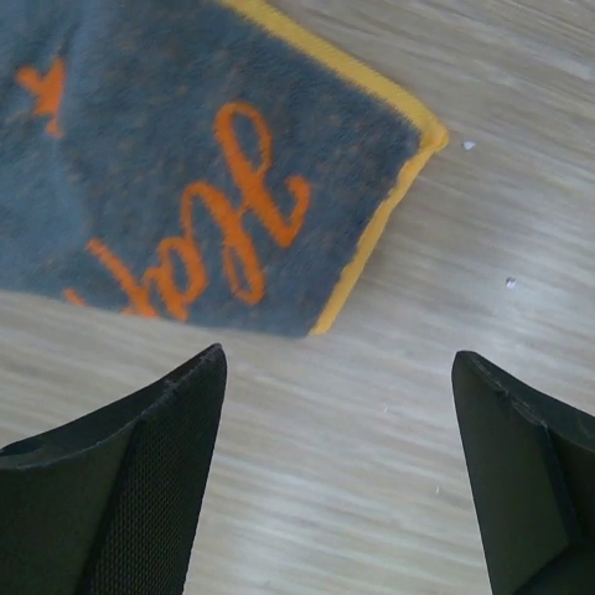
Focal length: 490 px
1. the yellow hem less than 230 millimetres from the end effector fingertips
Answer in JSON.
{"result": true}
